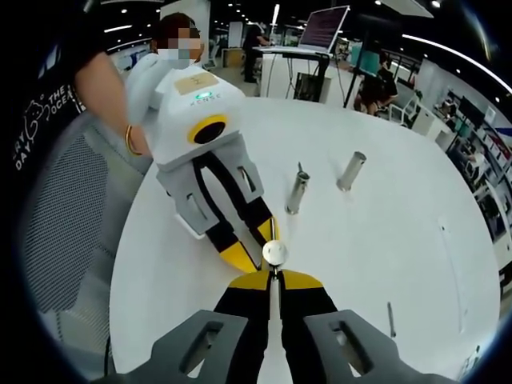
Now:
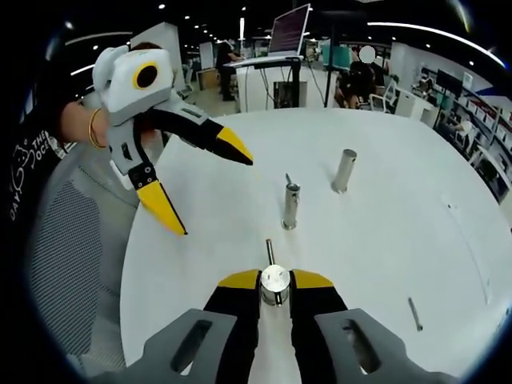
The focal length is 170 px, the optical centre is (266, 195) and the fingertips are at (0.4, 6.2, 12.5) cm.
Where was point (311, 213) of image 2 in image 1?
[314, 203]
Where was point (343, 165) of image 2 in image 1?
[351, 166]
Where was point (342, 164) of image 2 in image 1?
[351, 164]
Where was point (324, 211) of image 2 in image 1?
[326, 204]
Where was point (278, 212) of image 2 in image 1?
[284, 195]
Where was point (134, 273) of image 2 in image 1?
[133, 236]
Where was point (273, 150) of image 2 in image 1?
[288, 137]
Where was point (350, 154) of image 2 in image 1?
[359, 157]
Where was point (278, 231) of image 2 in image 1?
[281, 213]
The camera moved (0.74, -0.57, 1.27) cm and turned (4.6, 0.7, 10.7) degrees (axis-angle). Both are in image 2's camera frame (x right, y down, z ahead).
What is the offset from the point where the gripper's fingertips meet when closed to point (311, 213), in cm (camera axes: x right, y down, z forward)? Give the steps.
In image 1: (314, 203)
Lens distortion: small
With the camera's turn undone = (314, 203) rotated by (-4.6, -0.7, -10.7) degrees = (314, 208)
Disparity in y = 208 - 213 = -5 px, too small to triangulate
Estimated depth ≈ 21.4 cm
Right of the camera ≈ 5.8 cm
Down from the camera ≈ 2.4 cm
From the fingertips = (right, down, depth) - fingertips = (5.8, 2.4, 21.4) - (0.4, 6.2, 12.5) = (5.4, -3.8, 8.9) cm
If I closed now, would that point be between the fingertips? no
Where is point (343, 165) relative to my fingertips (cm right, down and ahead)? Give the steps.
In image 1: (351, 166)
Lens distortion: small
With the camera's turn undone = (351, 166) rotated by (-4.6, -0.7, -10.7) degrees = (342, 165)
Disparity in x = 342 - 343 = -1 px, too small to triangulate
Estimated depth ≈ 20.7 cm
Right of the camera ≈ 10.2 cm
Down from the camera ≈ -3.9 cm
From the fingertips = (right, down, depth) - fingertips = (10.2, -3.9, 20.7) - (0.4, 6.2, 12.5) = (9.8, -10.1, 8.2) cm
If I closed now, would that point be between the fingertips? no
